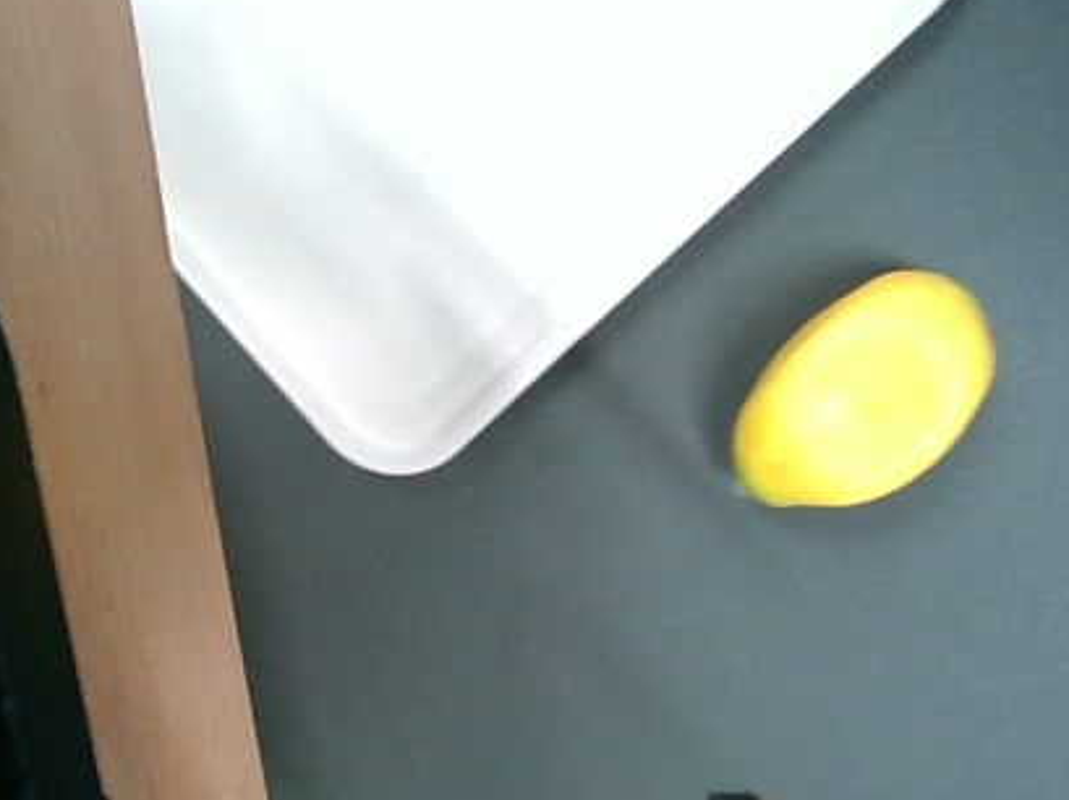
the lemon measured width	5.4 cm
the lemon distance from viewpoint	29.1 cm
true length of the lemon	8.5 cm
